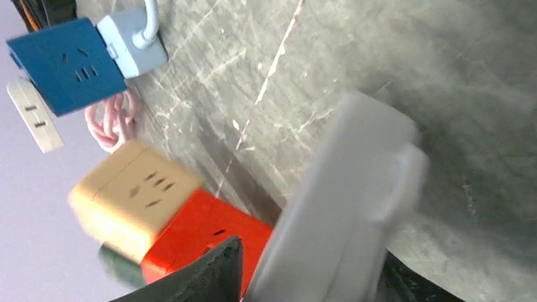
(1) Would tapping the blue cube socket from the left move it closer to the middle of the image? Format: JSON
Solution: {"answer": "yes"}
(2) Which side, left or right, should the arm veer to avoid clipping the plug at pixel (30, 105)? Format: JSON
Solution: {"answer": "right"}
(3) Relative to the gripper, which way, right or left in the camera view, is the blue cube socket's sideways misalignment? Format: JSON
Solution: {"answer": "left"}
